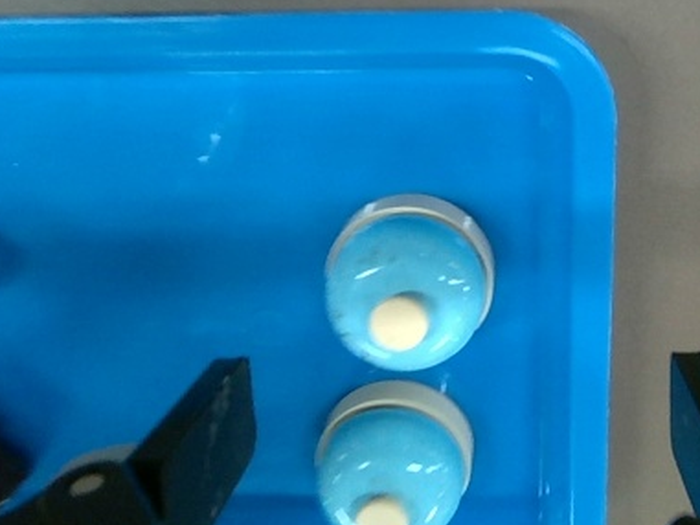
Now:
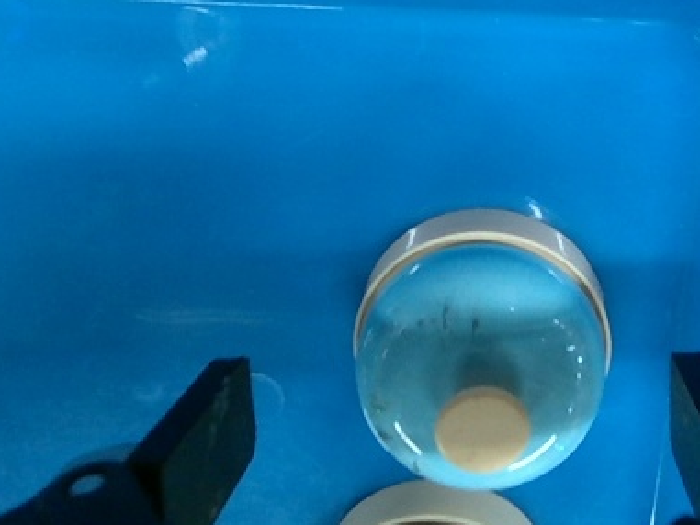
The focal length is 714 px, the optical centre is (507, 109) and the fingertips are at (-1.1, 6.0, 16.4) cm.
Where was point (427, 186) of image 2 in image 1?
[370, 179]
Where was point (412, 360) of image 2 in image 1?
[357, 284]
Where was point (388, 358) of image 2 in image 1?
[344, 285]
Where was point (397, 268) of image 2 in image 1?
[351, 230]
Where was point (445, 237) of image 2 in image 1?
[379, 211]
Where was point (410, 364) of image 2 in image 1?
[356, 287]
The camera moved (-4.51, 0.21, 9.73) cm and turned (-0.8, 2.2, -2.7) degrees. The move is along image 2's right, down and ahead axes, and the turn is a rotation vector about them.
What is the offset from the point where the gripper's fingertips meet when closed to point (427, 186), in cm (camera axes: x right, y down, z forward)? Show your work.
In image 1: (370, 179)
Lens distortion: small
Without the rotation = (370, 179) rotated by (0.8, -2.2, 2.7) degrees = (339, 162)
Parallax in x = 339 − 427 = -88 px
Pixels from centre = 339 − 507 = -168 px
Depth = (focal length × move right − pixels from centre × move ahead) ÷ parallax = (714 × (-4.51) − (-168) × 9.73) ÷ (-88) = (-3220.14 − (-1634.64)) ÷ (-88) = -1585.5 ÷ (-88) = 18.0 cm
Right of the camera = (x − centre x) × depth ÷ focal length = (427 − 507) × 18.0 ÷ 714 = -2.0 cm
Down from the camera = (y − centre y) × depth ÷ focal length = (186 − 109) × 18.0 ÷ 714 = 1.9 cm
From the fingertips = (right, down, depth) − fingertips = (-2.0, 1.9, 18.0) − (-1.1, 6.0, 16.4) = (-0.9, -4.1, 1.6) cm
Would closing now pinch that exact spot? no
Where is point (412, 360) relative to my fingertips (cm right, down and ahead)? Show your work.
In image 1: (357, 284)
Lens distortion: small
Without the rotation = (357, 284) rotated by (0.8, -2.2, 2.7) degrees = (321, 267)
Parallax in y = 267 − 360 = -93 px
Pixels from centre = 267 − 109 = 158 px
Depth = (focal length × move down − pixels from centre × move ahead) ÷ parallax = (714 × 0.21 − 158 × 9.73) ÷ (-93) = (149.94 − 1537.34) ÷ (-93) = -1387.4 ÷ (-93) = 14.9 cm
Right of the camera = (x − centre x) × depth ÷ focal length = (412 − 507) × 14.9 ÷ 714 = -2.0 cm
Down from the camera = (y − centre y) × depth ÷ focal length = (360 − 109) × 14.9 ÷ 714 = 5.2 cm
From the fingertips = (right, down, depth) − fingertips = (-2.0, 5.2, 14.9) − (-1.1, 6.0, 16.4) = (-0.9, -0.8, -1.5) cm
Would closing now pinch that exact spot? yes
